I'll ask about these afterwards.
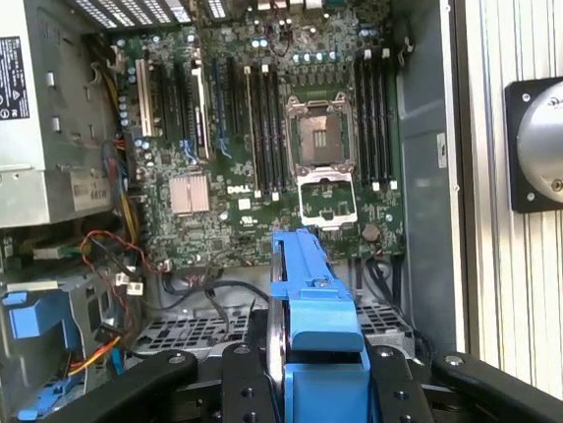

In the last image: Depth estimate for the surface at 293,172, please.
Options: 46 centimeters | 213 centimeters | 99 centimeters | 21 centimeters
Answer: 46 centimeters
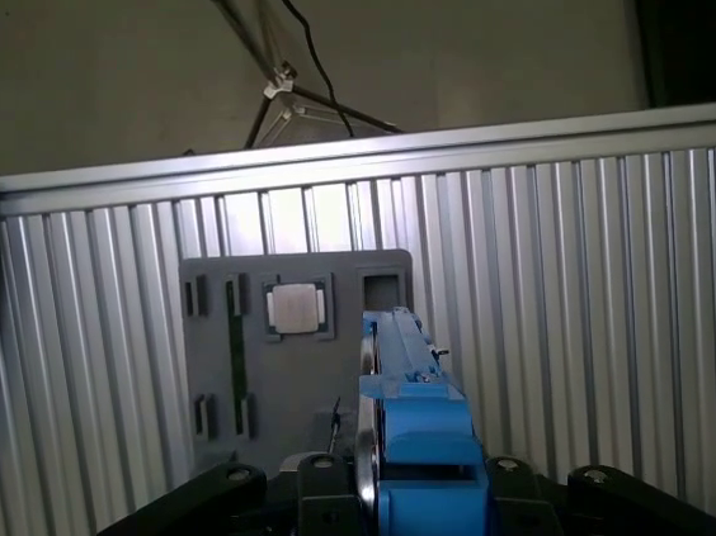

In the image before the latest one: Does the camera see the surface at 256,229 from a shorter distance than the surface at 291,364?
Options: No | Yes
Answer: No
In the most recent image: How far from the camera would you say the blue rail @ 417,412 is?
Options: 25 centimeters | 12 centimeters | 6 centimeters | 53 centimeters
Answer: 12 centimeters
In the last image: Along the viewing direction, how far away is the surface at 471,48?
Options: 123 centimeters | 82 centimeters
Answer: 123 centimeters
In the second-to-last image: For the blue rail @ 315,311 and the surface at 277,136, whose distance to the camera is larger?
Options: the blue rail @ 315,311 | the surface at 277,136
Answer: the surface at 277,136
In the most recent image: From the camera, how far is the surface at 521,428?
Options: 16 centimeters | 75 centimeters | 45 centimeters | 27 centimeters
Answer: 45 centimeters
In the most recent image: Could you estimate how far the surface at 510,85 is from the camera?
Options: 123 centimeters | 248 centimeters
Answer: 123 centimeters
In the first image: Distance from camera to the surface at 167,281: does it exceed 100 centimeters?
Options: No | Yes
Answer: No
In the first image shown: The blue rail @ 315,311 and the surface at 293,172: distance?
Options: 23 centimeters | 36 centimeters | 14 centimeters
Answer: 36 centimeters
